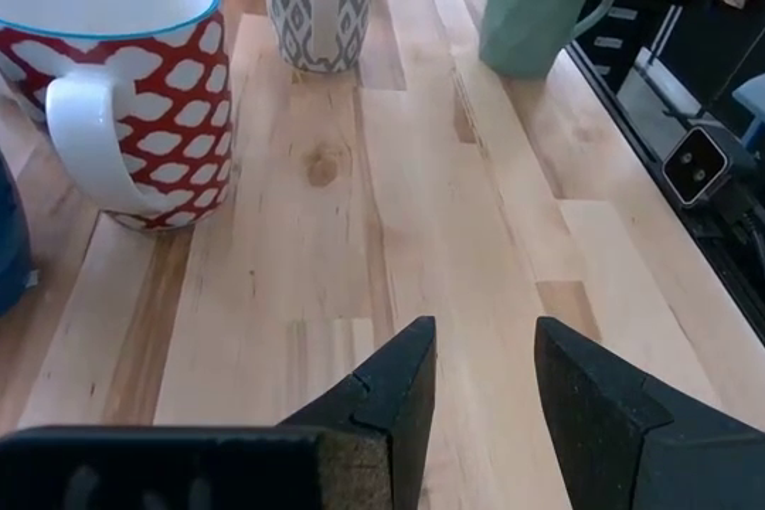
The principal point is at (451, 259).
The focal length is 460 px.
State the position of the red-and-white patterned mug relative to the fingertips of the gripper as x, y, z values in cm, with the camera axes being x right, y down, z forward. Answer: -12.7, -8.6, 4.7
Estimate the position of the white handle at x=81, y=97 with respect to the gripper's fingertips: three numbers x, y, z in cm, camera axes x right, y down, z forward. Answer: -13.0, -7.2, 3.8
